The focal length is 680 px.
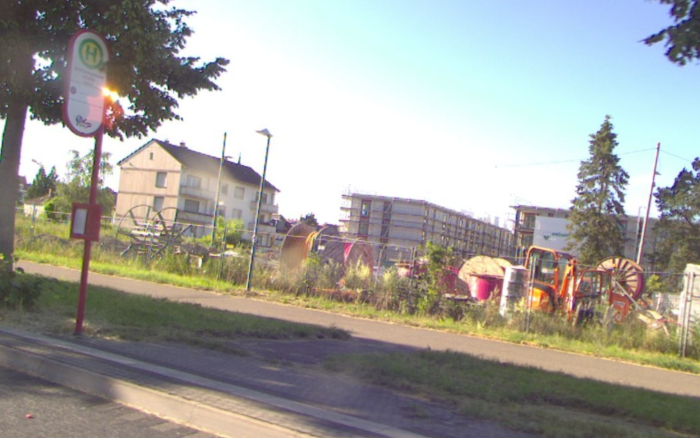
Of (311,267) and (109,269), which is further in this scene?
(109,269)

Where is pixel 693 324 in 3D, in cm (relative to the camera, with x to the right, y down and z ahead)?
(756, 223, 1461)

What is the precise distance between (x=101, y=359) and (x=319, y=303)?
12.5 metres

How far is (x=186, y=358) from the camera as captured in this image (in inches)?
309

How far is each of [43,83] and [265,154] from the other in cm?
1077

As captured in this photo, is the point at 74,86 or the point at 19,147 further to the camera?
the point at 19,147

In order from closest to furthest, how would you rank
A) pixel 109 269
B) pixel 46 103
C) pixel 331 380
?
pixel 331 380 < pixel 46 103 < pixel 109 269

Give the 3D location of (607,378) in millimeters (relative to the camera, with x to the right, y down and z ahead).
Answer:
(4425, 2646, 11399)

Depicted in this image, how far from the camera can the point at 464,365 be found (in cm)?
1017

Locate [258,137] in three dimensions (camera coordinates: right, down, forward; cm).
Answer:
(-260, -222, 1982)

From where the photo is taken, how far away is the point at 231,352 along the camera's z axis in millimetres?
8555

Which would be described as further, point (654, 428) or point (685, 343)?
point (685, 343)

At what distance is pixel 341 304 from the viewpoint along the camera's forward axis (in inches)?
774

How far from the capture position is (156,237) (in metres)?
25.8

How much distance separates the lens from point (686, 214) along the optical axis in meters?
67.3

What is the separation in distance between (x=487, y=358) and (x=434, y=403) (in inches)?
234

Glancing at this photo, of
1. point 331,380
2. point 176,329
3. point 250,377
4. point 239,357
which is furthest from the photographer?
point 176,329

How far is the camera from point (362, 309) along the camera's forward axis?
18.9 metres

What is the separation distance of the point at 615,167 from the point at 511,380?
6674 centimetres

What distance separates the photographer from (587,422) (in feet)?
23.6

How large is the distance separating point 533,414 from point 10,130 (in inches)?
307

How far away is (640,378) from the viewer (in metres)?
11.8

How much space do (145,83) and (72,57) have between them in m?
1.03
